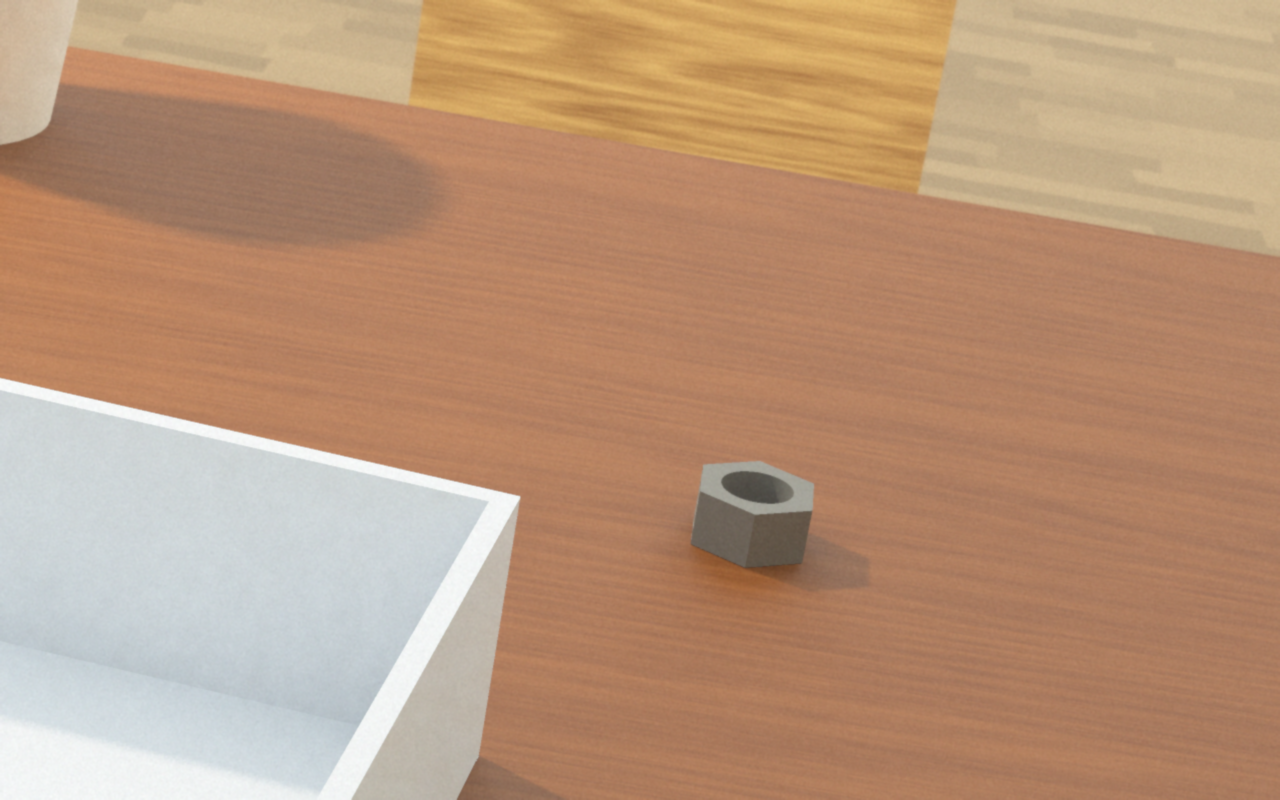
Pixel (422, 361) and pixel (449, 597) differ in depth, and the closer of them is pixel (449, 597).
When pixel (1225, 200) and the nut at (752, 514) are compared by distance to the camera, the closer is the nut at (752, 514).
The actual distance between the nut at (752, 514) and pixel (449, 597) is close to 0.6 feet.
From where the picture was taken, pixel (261, 672) is about 2.3 feet away.
The depth of pixel (1020, 134) is 12.1 feet.
Pixel (261, 672) and pixel (1020, 134) sit about 10.0 feet from each other.
